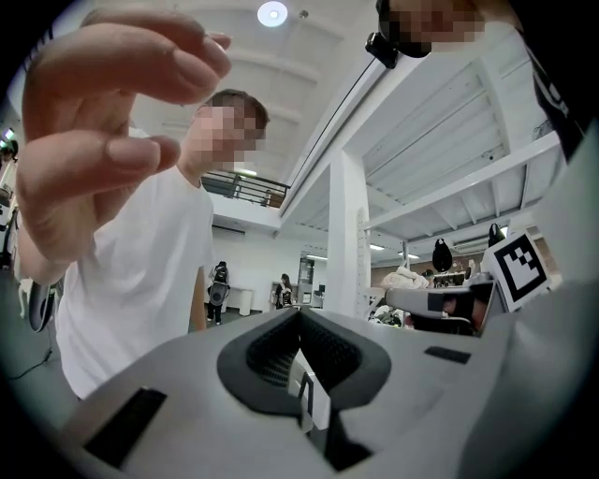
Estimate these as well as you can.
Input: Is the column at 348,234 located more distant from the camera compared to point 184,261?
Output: Yes.
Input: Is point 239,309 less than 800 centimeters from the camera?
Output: Yes.
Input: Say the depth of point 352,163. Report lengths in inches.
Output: 50.1 inches.
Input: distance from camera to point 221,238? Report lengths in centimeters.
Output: 425.3 centimeters.
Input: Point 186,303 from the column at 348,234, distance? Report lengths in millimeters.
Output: 1081 millimeters.
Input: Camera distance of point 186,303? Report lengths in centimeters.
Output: 34.5 centimeters.
